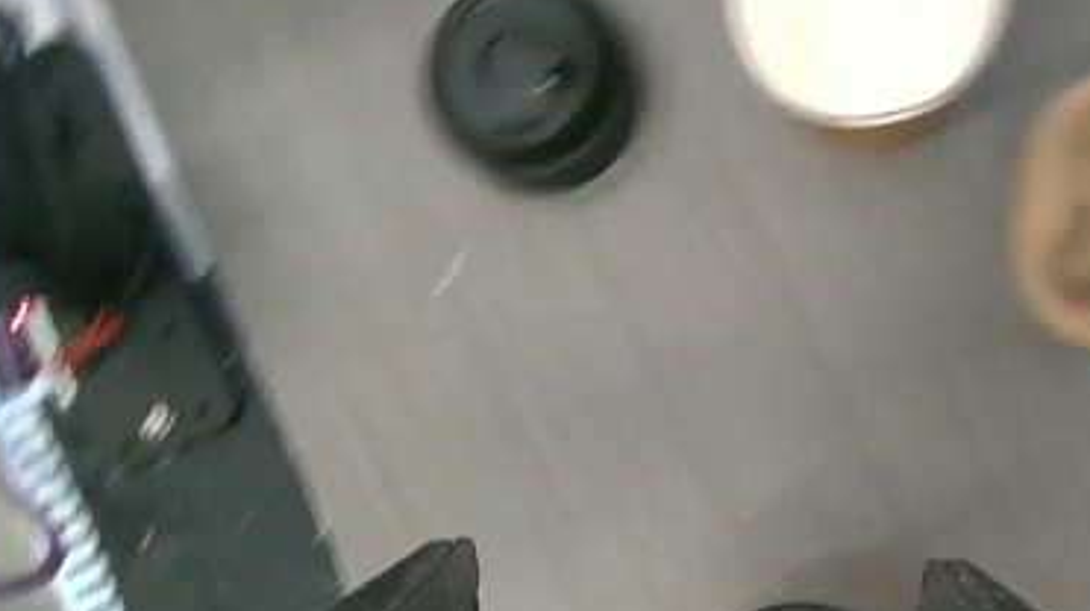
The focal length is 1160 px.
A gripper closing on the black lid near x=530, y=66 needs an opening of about 9 centimetres.
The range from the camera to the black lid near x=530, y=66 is 47 centimetres.
